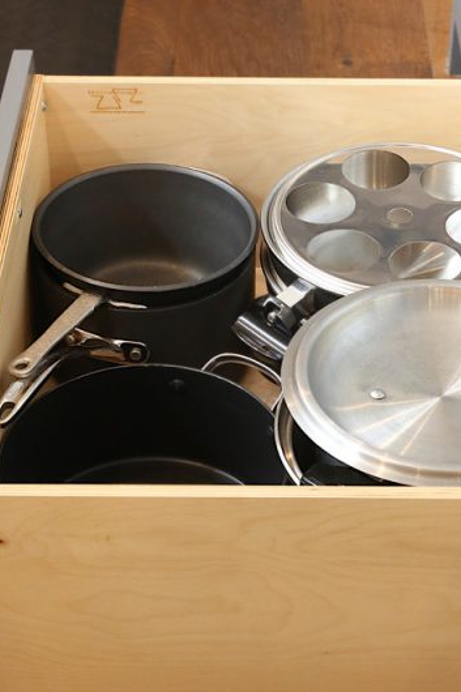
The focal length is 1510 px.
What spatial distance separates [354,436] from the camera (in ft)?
3.45

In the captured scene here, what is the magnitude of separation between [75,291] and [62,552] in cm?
28

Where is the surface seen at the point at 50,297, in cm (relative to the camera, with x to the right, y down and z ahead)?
(-15, -4, 124)

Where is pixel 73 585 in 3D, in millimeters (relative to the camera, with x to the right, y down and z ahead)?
(-104, 158, 1010)

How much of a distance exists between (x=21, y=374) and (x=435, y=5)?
135 cm

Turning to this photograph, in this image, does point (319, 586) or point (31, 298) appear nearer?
point (319, 586)

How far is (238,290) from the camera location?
1245 millimetres

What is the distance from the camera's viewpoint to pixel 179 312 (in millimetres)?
1209

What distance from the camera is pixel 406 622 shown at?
3.39ft

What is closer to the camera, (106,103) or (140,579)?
(140,579)

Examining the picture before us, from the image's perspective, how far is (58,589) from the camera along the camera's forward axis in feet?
3.32

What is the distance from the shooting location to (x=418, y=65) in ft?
7.03

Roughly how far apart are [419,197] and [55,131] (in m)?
0.33

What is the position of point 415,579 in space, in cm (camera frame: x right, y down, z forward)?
(12, 15, 101)

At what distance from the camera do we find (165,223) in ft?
4.54

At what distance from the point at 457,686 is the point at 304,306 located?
327mm

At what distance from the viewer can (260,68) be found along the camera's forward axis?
216 cm

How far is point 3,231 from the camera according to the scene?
1166 mm

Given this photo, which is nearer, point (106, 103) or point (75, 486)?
point (75, 486)

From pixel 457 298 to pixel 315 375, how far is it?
0.14m

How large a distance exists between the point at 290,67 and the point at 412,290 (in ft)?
3.50
